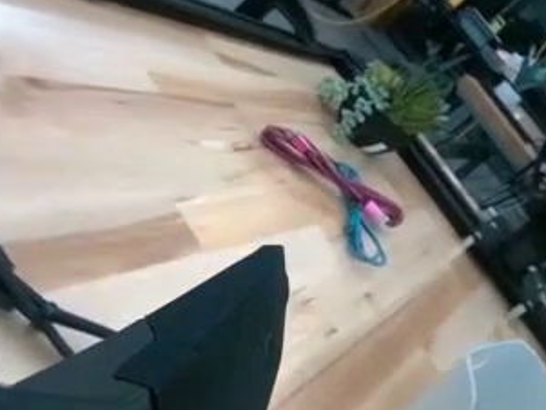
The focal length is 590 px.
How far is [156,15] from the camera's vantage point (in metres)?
0.529

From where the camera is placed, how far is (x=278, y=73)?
0.652 metres

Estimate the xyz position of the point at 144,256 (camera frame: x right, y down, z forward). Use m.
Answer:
(-0.067, 0.027, 0.338)

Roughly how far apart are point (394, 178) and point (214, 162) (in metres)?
0.326

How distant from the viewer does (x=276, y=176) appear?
499 mm

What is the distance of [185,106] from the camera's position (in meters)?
0.469

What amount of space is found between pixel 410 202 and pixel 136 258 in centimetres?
44.2

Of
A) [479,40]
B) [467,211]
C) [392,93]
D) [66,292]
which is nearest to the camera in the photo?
[66,292]

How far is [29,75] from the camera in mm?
365

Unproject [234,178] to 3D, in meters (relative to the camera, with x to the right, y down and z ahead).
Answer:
(-0.026, -0.020, 0.451)

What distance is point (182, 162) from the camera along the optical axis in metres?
0.417

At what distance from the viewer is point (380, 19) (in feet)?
15.512

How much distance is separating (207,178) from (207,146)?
0.125 ft

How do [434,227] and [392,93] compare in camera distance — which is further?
[434,227]

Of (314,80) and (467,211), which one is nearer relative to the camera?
(314,80)

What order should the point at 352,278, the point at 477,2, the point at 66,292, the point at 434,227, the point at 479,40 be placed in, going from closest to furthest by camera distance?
the point at 66,292, the point at 352,278, the point at 434,227, the point at 479,40, the point at 477,2

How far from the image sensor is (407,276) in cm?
56.0

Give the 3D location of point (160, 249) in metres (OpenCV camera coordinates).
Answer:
(-0.061, 0.024, 0.350)

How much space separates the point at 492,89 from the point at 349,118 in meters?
1.654

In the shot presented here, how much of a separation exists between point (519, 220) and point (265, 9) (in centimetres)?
42.9

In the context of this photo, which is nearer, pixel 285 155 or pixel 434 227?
pixel 285 155

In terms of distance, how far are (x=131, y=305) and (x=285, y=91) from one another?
0.371 metres

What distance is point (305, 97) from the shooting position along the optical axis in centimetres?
66.9
